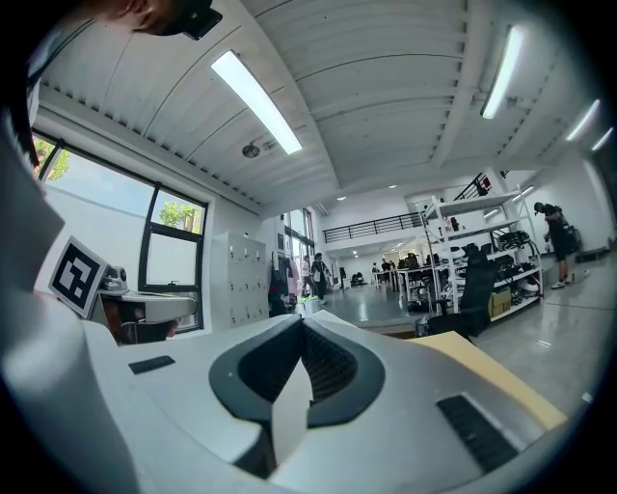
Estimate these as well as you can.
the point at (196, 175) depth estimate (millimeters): 1696
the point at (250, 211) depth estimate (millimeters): 2851
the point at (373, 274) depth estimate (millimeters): 4174
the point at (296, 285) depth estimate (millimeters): 3513
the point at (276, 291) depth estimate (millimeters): 2956
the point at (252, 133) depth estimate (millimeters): 1392
